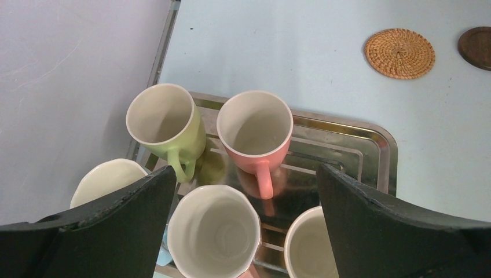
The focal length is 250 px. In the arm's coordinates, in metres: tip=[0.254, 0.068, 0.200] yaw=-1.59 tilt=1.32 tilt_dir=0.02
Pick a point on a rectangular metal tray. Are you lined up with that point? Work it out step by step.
Rectangular metal tray: pixel (370, 133)
Where the gripper would land if it went straight down: (264, 218)
Error right in the image ≈ 0.155 m
Error up in the image ≈ 0.112 m
Image right, in the arm's axes = (cos(yaw), sin(yaw)) = (cos(-1.59), sin(-1.59)) = (-0.019, -1.000)
Image up, in the arm's axes = (-sin(yaw), cos(yaw)) = (1.000, -0.019)
Move = error right × image right + error up × image up = 0.155 × (-0.019, -1.000) + 0.112 × (1.000, -0.019) = (0.109, -0.157) m
Goal = tip + move = (0.254, 0.068) + (0.109, -0.157) = (0.363, -0.089) m
Distance to move = √(0.109² + (-0.157)²) = 0.191 m
Lined up (within 0.02 m)? 0.191 ≥ 0.02, so no
